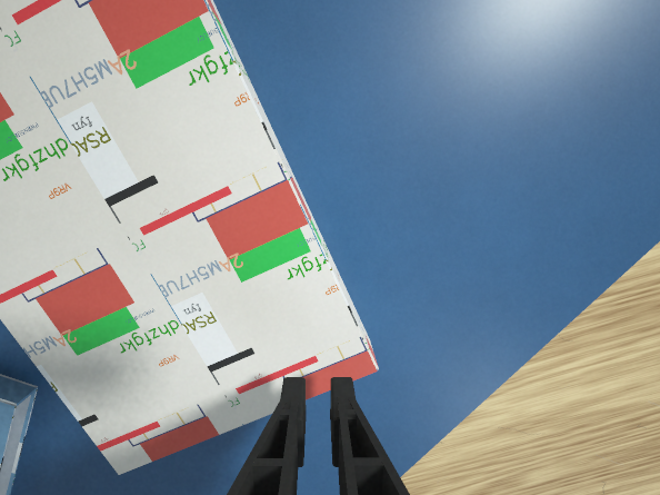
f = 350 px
Depth-wise, of the spot at pixel (x=400, y=151) and the book at (x=125, y=197), the nearer is the book at (x=125, y=197).
Depth-wise, of the spot at pixel (x=192, y=181) and the spot at pixel (x=382, y=157), the nearer is the spot at pixel (x=192, y=181).
Depth-wise, of the spot at pixel (x=459, y=216) and the spot at pixel (x=141, y=184), the nearer is the spot at pixel (x=141, y=184).
distance from the spot at pixel (x=382, y=157) to the book at (x=125, y=197) is roughly 11.6 centimeters
Seen from the camera, the spot at pixel (x=589, y=46) lies at a depth of 16.4 centimeters.
In camera coordinates, the spot at pixel (x=607, y=217) has a depth of 18.3 centimeters.
The real-world distance between the spot at pixel (x=459, y=216) and the spot at pixel (x=400, y=151) is approximately 4.5 centimeters.
